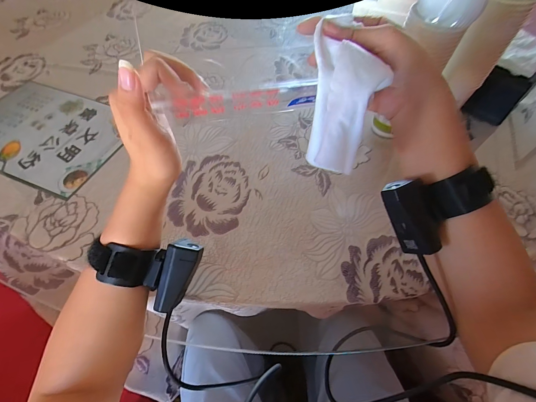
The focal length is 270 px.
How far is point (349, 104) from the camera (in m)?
0.20
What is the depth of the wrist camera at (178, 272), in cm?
27.0
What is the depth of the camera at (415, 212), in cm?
25.5
